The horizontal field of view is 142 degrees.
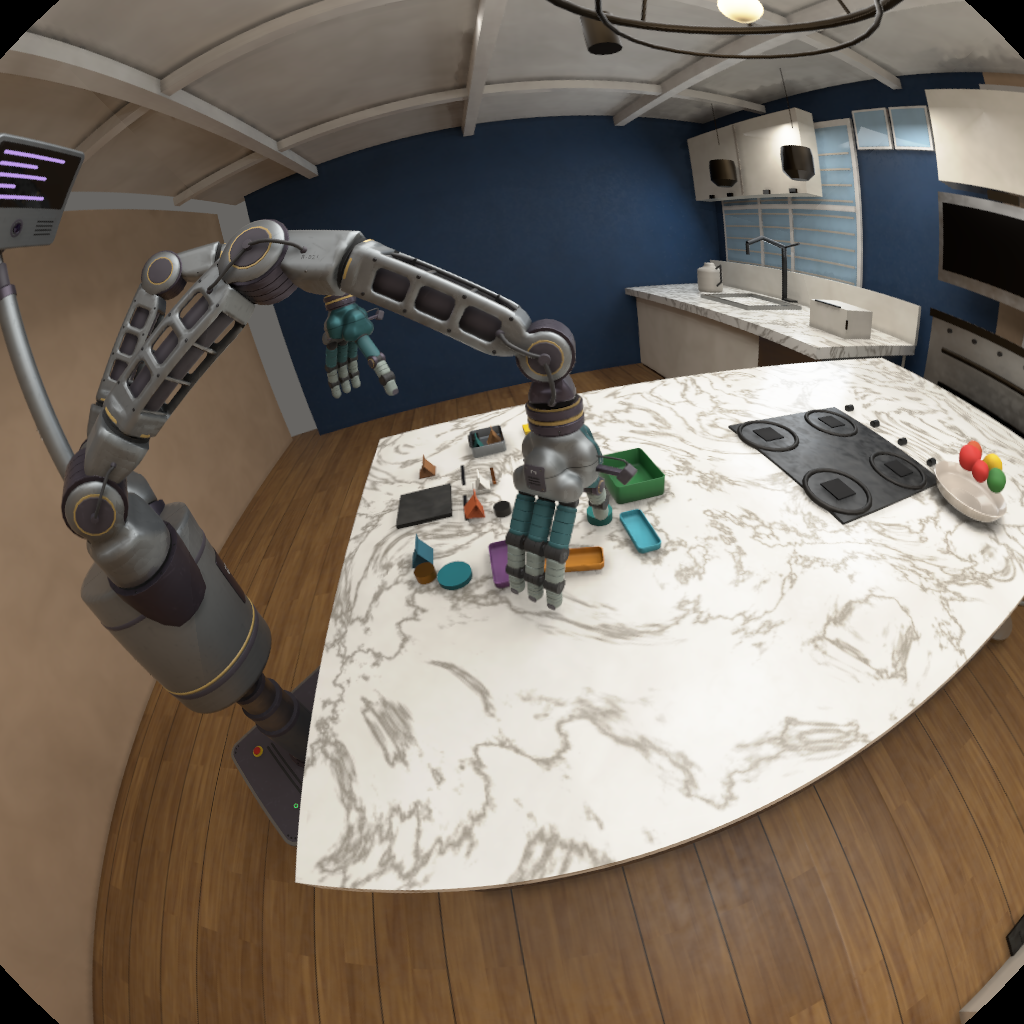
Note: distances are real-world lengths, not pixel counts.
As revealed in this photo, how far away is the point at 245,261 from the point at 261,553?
2.817m

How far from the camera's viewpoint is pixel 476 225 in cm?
344.4

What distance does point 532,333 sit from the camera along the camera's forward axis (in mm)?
485

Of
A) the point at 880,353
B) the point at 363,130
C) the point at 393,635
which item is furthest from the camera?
the point at 363,130

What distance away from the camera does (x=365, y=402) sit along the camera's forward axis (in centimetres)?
435.1

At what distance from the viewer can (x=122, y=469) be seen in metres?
0.438

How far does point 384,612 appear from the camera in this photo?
2.474 ft

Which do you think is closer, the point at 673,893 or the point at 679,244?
the point at 673,893

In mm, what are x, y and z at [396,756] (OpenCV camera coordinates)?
(-168, 355, 510)

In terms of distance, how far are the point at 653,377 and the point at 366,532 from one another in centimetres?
392.0

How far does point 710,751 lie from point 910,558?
62.3 centimetres

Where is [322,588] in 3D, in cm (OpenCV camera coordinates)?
(-113.4, 45.8, 226.0)

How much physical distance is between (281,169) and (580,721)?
4650 mm

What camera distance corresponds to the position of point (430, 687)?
604 mm

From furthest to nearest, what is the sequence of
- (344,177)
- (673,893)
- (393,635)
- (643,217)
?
(643,217), (344,177), (673,893), (393,635)

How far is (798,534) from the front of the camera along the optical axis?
708 mm

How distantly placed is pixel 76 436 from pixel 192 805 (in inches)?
84.01

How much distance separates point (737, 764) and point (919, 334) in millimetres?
3336

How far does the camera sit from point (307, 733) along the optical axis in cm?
105.9

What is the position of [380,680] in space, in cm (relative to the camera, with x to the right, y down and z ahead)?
(-22.0, 28.2, 62.6)

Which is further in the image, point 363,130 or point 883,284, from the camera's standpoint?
point 363,130

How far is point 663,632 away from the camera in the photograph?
0.610m

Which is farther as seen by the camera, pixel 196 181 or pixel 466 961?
pixel 196 181
